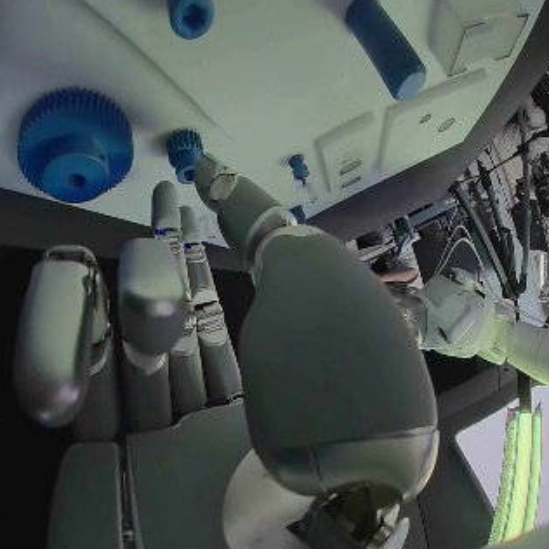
**Question:** How far away from the viewer does the small blue peg at (185, 150) sit? Report lengths in mm.
**Answer:** about 123mm

**Question:** Can you estimate how far the blue cylinder at (384, 42) is from the small blue peg at (185, 150)? Report lengths in mm.
**Answer:** about 106mm

**Question:** width of the small blue peg at (185, 150)? Report lengths in mm.
**Answer:** about 20mm

